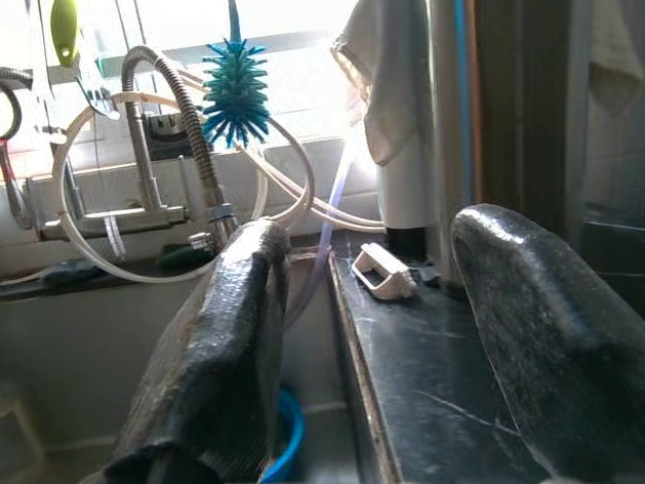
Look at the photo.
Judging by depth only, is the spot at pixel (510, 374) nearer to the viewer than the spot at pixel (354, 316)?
Yes
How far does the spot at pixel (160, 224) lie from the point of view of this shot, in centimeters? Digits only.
49.3
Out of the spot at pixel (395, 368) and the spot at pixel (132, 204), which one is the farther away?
spot at pixel (132, 204)
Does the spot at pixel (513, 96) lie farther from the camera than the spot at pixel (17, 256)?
No
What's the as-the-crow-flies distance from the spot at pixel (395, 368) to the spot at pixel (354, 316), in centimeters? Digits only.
7.9
